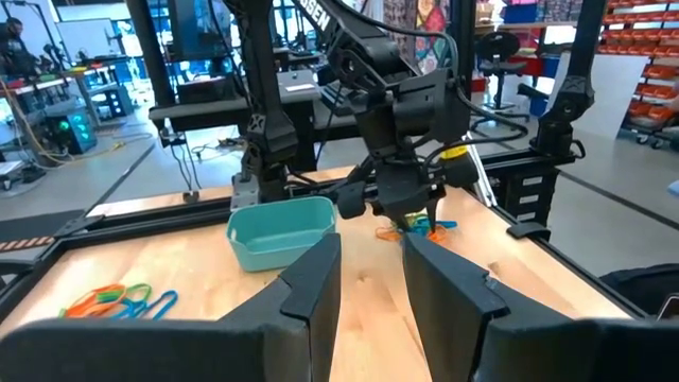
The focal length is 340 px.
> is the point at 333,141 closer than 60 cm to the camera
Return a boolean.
False
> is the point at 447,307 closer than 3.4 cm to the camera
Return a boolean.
False
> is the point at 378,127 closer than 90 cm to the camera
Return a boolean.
True
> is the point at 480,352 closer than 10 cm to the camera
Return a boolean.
True
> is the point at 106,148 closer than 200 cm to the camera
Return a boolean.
False
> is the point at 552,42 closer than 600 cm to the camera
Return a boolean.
True
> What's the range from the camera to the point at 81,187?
307.9 cm
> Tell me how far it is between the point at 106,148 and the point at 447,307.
498.9 cm
